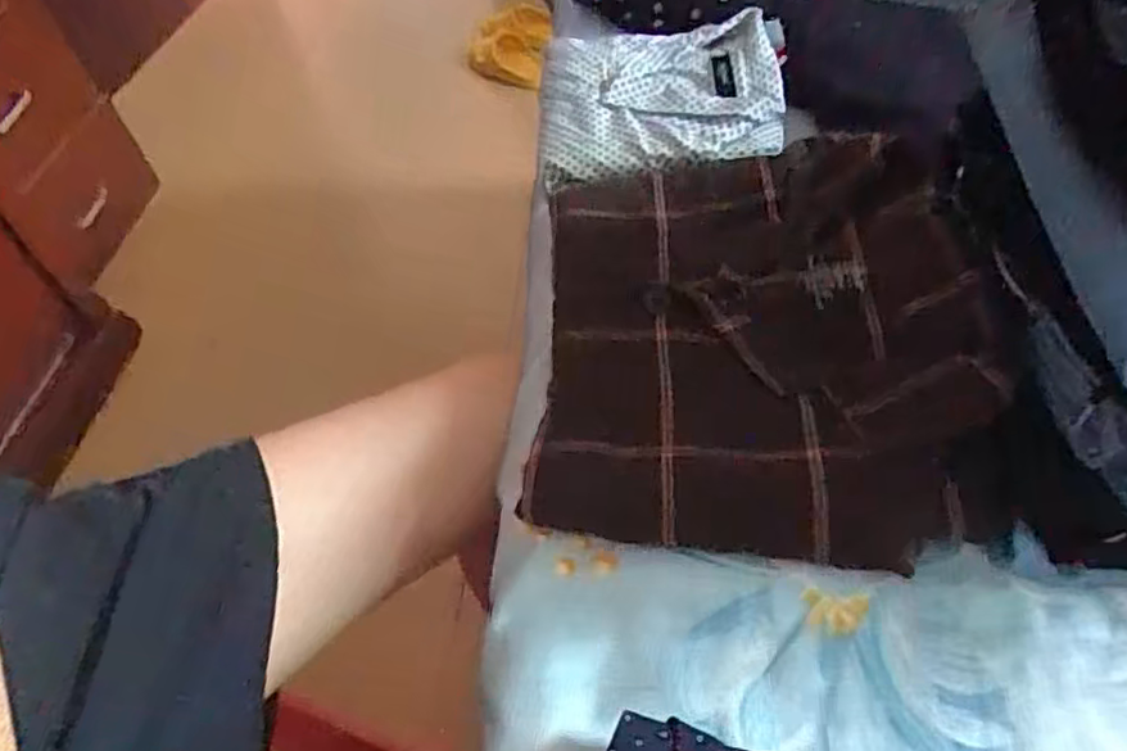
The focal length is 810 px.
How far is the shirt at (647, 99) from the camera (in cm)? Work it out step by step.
Edge pixels: (540, 101), (785, 101)
Physical span ≈ 20.3 cm
Span in the image = 785 − 540 = 245 px
Distance = focal length × physical span / span in the image = 810 × 20.3 / 245 = 67.1 cm
